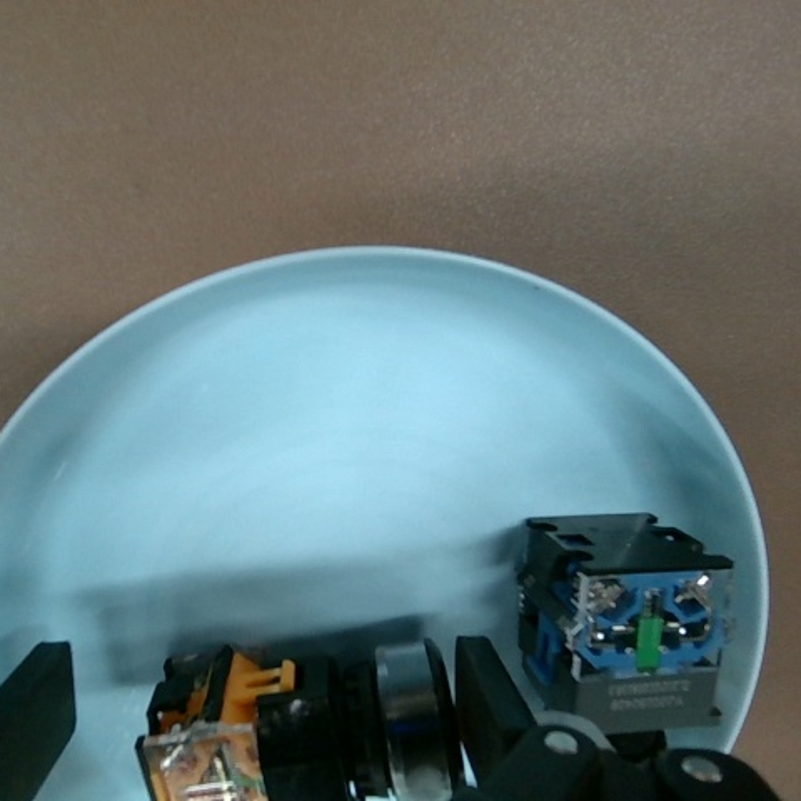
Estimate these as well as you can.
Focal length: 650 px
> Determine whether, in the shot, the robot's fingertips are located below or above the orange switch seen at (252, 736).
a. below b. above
b. above
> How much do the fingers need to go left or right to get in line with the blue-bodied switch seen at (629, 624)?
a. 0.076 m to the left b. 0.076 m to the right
b. 0.076 m to the right
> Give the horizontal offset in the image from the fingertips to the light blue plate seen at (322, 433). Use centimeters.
1.4 cm to the right.
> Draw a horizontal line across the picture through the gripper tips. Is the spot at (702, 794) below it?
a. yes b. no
a. yes
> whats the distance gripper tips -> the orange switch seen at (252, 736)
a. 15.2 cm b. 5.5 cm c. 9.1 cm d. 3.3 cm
d. 3.3 cm
